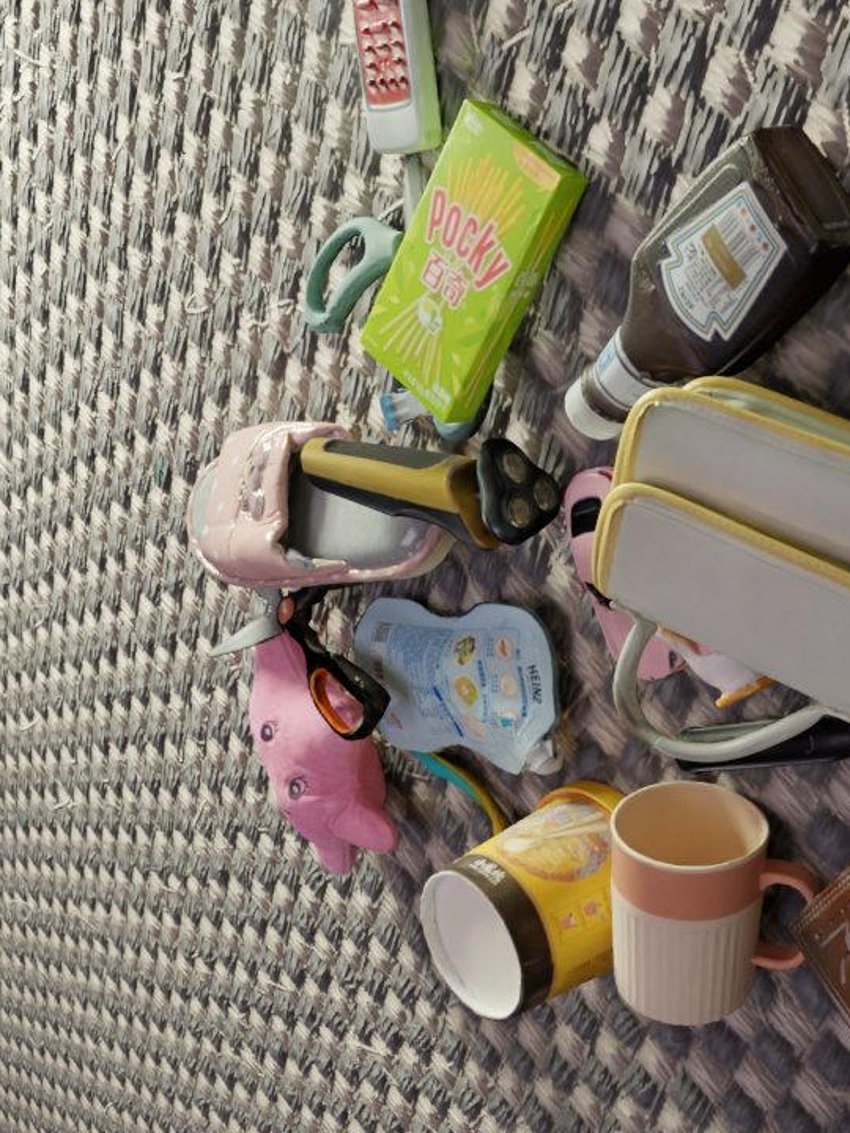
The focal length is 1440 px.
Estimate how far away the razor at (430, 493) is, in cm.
84.4
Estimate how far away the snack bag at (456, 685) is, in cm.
92.5
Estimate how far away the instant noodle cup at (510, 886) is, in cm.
85.8
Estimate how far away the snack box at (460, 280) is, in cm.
79.4
